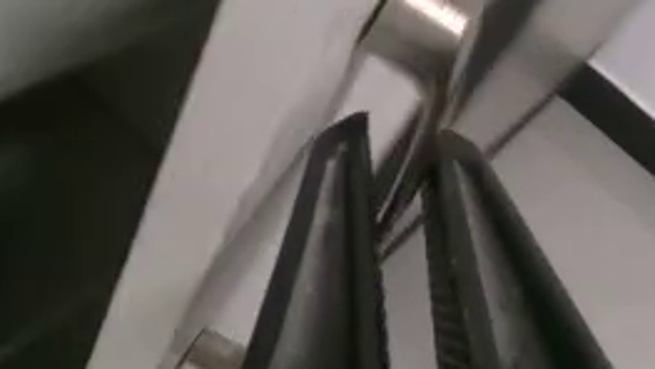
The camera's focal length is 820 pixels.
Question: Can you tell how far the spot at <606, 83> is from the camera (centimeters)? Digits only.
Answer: 120.3

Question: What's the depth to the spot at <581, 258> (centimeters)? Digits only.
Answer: 111.7

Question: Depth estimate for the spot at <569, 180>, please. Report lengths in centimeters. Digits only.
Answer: 117.1

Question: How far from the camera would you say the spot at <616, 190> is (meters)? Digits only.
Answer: 1.217

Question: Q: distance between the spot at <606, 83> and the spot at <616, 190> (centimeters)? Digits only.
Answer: 16.1

